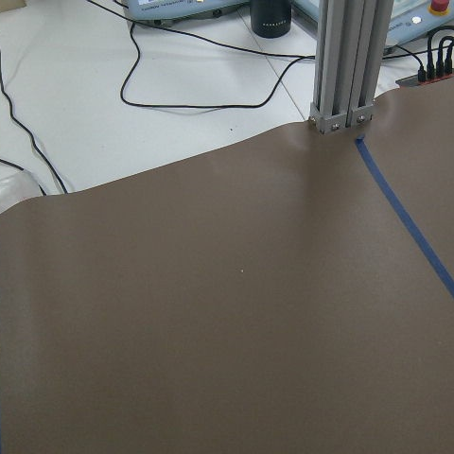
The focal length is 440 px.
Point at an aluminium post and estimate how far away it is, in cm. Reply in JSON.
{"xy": [344, 66], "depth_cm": 42.6}
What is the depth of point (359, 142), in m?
0.491
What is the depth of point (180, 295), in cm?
40.2
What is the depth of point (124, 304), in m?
0.399
